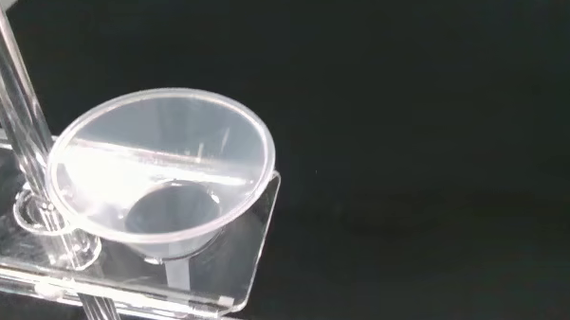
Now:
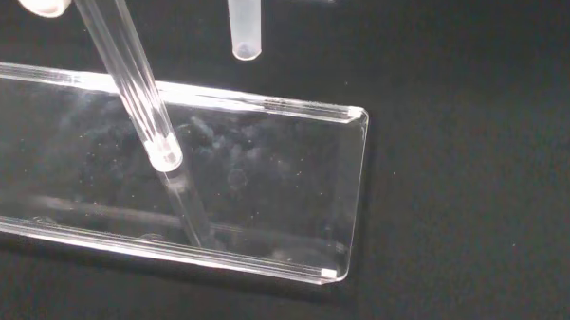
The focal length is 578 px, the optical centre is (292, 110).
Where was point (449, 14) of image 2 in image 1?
[355, 244]
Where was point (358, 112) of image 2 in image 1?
out of view
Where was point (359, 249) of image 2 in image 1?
out of view
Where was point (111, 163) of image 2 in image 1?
out of view
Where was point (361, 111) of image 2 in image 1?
out of view
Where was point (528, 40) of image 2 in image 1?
[414, 268]
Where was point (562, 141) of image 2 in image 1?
out of view
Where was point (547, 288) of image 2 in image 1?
out of view
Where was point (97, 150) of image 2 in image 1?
out of view
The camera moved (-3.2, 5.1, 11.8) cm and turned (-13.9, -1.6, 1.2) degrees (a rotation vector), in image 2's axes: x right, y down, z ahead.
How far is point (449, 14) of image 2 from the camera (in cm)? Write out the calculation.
In image 1: (355, 244)
Lens distortion: small
Without the rotation = (355, 244) rotated by (13.9, 1.6, -1.2) degrees = (371, 100)
Disparity in y = 100 − 14 = 86 px
Pixels from centre = 100 − 110 = -10 px
Depth = (focal length × move down − pixels from centre × move ahead) / disparity = (578 × 5.1 − (-10) × 11.8) / 86 = (2947.8 − (-118)) / 86 = 3065.8 / 86 = 35.6 cm
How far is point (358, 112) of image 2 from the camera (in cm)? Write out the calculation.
In image 1: out of view, so can't triangulate
Depth ≈ 31.8 cm
